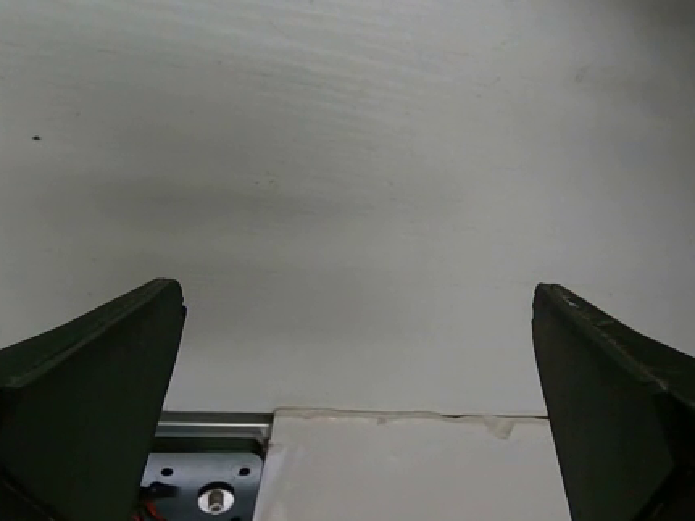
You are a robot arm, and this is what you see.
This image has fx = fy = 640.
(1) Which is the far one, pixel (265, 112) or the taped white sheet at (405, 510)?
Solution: The taped white sheet at (405, 510).
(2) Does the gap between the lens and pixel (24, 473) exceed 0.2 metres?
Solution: No.
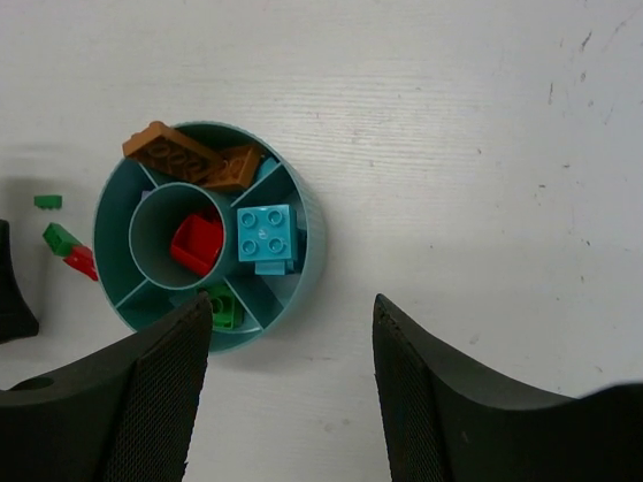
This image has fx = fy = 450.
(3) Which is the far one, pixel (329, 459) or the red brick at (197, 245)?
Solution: Pixel (329, 459).
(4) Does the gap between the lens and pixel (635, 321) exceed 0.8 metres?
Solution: No.
